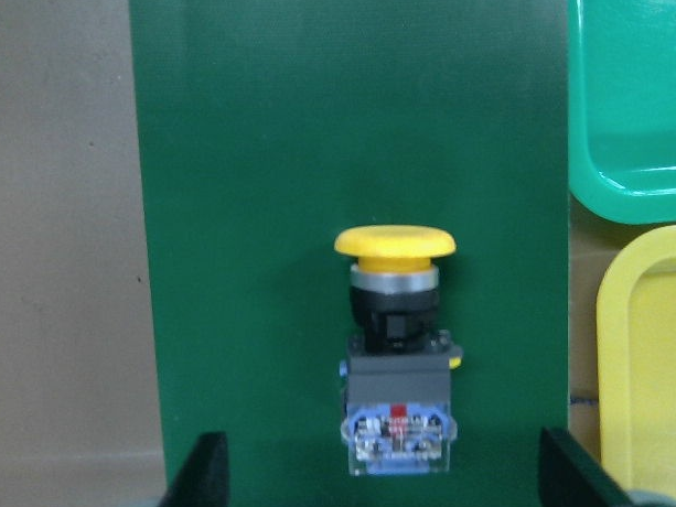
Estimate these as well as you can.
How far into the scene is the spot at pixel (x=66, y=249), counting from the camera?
~0.25m
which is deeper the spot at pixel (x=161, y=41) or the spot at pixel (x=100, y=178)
the spot at pixel (x=100, y=178)
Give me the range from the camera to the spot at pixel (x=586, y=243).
~0.25m
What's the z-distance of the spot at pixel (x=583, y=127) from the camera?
~0.22m
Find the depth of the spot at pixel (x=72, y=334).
~0.25m
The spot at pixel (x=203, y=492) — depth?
~0.12m
